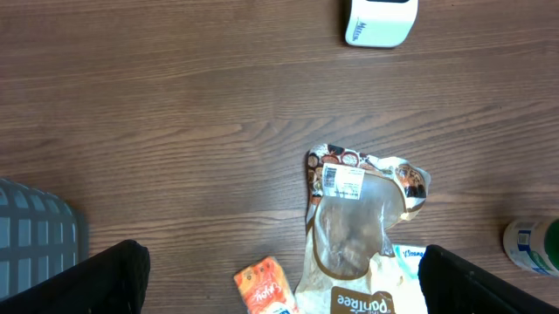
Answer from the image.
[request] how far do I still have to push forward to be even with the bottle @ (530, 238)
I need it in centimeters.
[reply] 17.8 cm
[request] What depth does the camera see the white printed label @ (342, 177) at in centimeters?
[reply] 32.5 cm
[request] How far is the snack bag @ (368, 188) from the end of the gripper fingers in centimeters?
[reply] 23.9 cm
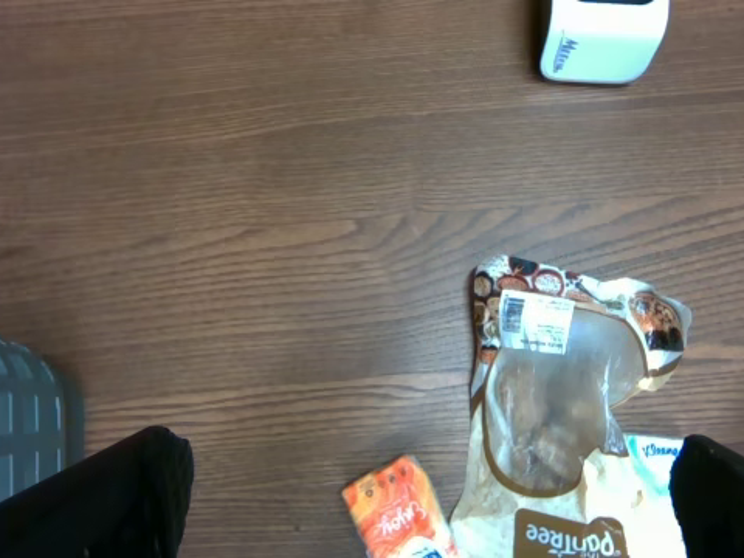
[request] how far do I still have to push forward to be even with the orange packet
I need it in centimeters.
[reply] 15.7 cm
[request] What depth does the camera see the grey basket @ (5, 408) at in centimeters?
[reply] 26.0 cm
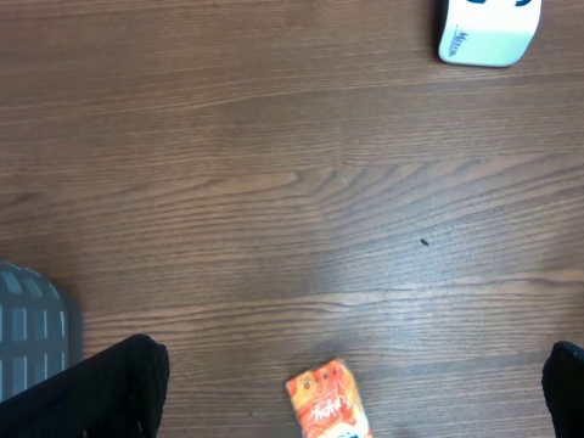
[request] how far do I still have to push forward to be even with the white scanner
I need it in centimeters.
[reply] 35.5 cm
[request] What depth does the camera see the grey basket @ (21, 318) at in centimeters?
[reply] 26.1 cm
